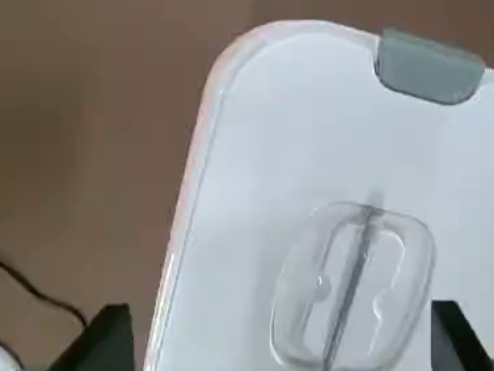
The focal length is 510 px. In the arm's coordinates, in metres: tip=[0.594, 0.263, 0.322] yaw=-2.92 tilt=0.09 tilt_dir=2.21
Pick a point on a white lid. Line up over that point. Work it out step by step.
White lid: at (299, 138)
Where the gripper would land: (291, 165)
Gap right in the image ≈ 0.005 m
Gap up in the image ≈ 0.017 m
Image right, in the arm's axes = (cos(yaw), sin(yaw)) = (cos(-2.92), sin(-2.92)) = (-0.976, -0.220)
Image up, in the arm's axes = (-sin(yaw), cos(yaw)) = (0.220, -0.976)
Move = gap right × image right + gap up × image up = 0.005 × (-0.976, -0.220) + 0.017 × (0.220, -0.976) = (-0.001, -0.018) m
New position = tip + move = (0.594, 0.263) + (-0.001, -0.018) = (0.593, 0.245) m
Length of the move = √((-0.001)² + (-0.018)²) = 0.018 m
Lined up before moving (within 0.02 m)? 0.018 < 0.02, so yes
